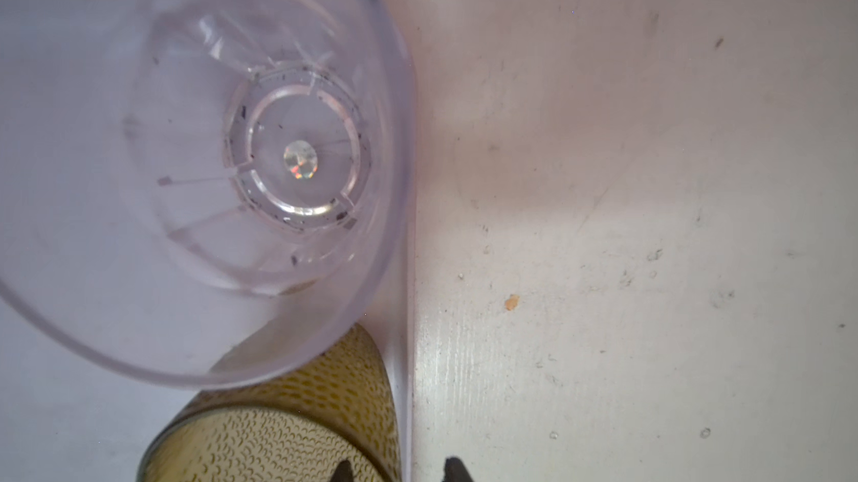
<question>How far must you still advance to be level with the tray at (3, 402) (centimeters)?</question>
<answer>Approx. 7.3 centimeters.</answer>
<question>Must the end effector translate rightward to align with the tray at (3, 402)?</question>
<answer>No.</answer>
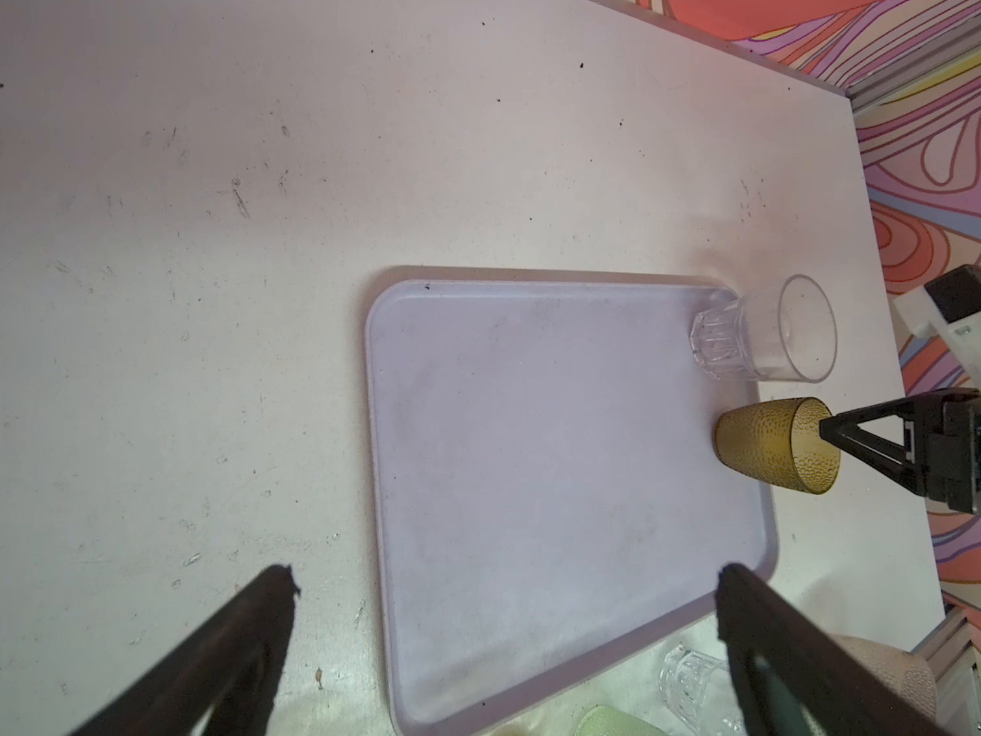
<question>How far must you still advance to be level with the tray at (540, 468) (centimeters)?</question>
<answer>Approx. 18.8 centimeters.</answer>
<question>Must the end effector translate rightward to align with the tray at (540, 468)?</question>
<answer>Yes.</answer>
